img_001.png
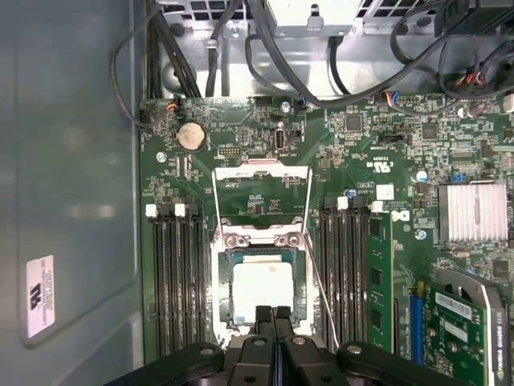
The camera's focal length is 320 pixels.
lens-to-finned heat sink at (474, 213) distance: 0.231 meters.
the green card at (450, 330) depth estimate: 0.195 meters.
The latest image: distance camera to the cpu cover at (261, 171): 0.239 meters.
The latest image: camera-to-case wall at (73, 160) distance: 0.156 meters.
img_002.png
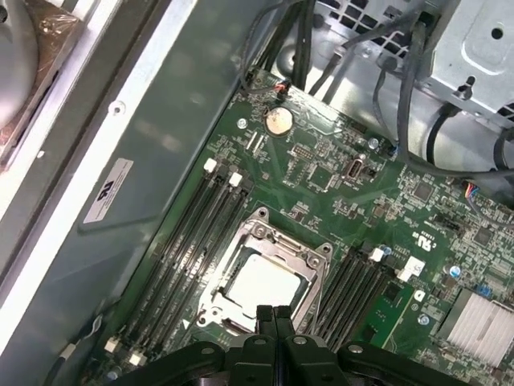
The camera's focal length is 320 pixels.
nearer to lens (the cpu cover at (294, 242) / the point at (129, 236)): The point at (129, 236).
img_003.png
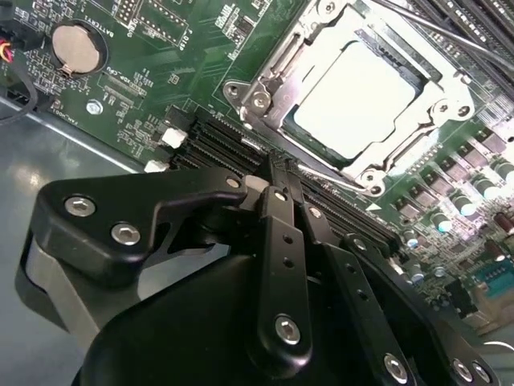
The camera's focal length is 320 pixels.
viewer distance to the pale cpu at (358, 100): 0.141 meters.
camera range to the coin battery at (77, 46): 0.135 meters.
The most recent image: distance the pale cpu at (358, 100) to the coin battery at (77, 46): 0.124 meters.
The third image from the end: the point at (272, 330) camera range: 0.130 meters.
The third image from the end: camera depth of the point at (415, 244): 0.240 meters.
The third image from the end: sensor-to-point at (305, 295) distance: 0.238 meters.
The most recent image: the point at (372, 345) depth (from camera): 0.067 meters.
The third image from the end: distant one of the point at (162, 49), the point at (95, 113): The point at (162, 49).
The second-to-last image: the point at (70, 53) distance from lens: 0.264 meters.
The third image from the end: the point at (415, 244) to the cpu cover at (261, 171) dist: 0.129 meters.
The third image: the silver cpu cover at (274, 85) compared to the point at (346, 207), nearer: The silver cpu cover at (274, 85).
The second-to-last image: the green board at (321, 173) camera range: 0.242 meters.
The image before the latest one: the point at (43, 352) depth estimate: 0.162 meters.
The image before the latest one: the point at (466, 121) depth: 0.256 meters.
